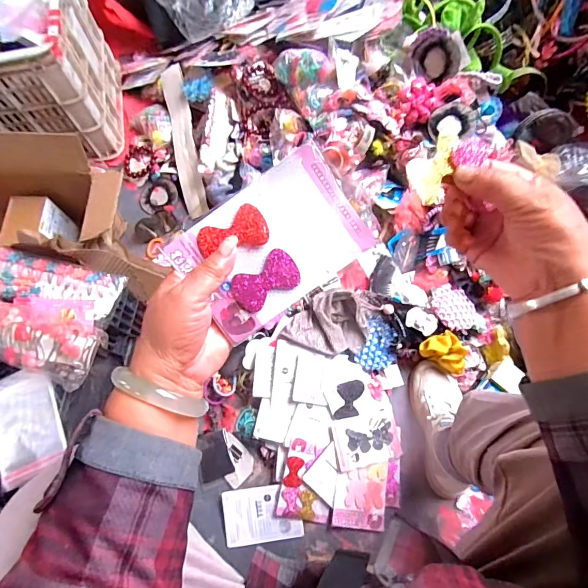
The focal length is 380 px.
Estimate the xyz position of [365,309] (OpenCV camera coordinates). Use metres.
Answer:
(0.145, 0.032, 0.784)

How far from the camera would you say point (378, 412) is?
2.446 ft

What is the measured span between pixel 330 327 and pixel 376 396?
16.3 centimetres

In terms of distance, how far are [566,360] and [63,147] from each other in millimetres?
802

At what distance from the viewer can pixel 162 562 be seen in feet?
0.856

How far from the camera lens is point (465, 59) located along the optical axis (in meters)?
0.823

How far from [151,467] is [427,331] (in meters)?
0.613

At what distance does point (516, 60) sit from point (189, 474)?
1.097m

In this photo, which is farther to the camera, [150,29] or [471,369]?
[150,29]

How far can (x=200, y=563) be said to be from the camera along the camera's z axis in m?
0.355

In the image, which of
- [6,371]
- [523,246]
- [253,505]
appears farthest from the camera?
[253,505]

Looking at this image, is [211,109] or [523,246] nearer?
[523,246]

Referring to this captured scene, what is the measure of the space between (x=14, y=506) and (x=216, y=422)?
1.481 feet

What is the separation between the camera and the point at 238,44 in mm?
929

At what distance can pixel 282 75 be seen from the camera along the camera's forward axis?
838 millimetres

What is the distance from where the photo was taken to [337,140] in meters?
0.815

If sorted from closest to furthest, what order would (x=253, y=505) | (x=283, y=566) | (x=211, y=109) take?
(x=283, y=566) → (x=253, y=505) → (x=211, y=109)

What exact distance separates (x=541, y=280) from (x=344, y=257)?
138 mm

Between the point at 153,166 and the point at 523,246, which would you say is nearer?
the point at 523,246

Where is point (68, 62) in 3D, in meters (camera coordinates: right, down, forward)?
(-0.447, -0.458, 0.762)

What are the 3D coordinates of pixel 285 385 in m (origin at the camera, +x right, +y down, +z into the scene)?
(-0.016, 0.174, 0.734)

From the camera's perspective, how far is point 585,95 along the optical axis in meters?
0.913

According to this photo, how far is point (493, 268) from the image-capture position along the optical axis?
0.296 meters
